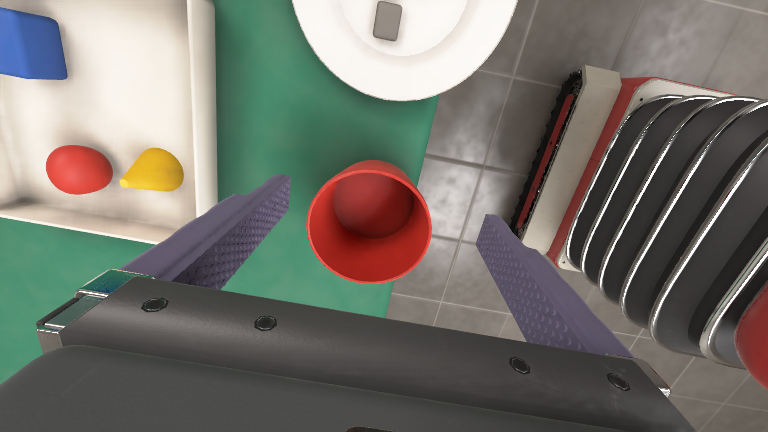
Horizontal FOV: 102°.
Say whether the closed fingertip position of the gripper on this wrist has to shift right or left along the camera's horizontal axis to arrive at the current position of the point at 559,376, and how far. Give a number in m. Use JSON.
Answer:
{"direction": "right", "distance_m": 0.038}

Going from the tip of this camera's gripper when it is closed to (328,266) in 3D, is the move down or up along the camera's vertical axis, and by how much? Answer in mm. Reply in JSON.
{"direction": "down", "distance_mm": 49}

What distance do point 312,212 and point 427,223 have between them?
0.338ft

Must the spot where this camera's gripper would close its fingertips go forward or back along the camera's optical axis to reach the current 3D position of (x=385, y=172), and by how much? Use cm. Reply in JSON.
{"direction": "forward", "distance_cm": 4.5}

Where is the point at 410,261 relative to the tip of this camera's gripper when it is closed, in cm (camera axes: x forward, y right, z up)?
(8.7, 2.3, -4.6)

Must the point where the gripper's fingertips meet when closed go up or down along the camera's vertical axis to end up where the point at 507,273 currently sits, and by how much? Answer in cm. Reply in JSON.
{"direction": "down", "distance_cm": 3.3}

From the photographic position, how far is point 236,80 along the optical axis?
0.30 m

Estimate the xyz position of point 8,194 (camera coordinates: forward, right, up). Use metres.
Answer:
(0.334, -0.402, 0.023)

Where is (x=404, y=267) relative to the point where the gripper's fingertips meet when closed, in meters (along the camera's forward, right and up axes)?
(0.087, 0.018, -0.052)

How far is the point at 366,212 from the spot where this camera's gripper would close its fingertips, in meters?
0.14

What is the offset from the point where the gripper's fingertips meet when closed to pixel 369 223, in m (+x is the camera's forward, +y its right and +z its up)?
(0.143, -0.018, -0.011)

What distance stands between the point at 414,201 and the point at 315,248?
119 mm

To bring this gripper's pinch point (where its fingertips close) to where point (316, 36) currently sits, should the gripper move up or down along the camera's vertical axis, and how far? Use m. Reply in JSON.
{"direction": "up", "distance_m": 0.153}

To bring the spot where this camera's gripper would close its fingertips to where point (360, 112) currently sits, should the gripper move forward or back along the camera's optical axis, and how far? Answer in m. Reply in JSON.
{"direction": "forward", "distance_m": 0.102}

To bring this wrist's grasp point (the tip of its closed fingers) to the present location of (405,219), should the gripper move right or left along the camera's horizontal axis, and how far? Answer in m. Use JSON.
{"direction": "right", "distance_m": 0.022}

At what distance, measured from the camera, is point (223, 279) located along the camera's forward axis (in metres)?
0.13

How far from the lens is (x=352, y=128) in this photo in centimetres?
31.6

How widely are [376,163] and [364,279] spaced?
0.11 meters

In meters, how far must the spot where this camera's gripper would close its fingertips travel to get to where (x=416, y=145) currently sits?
0.14

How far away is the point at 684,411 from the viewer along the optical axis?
155.5 centimetres
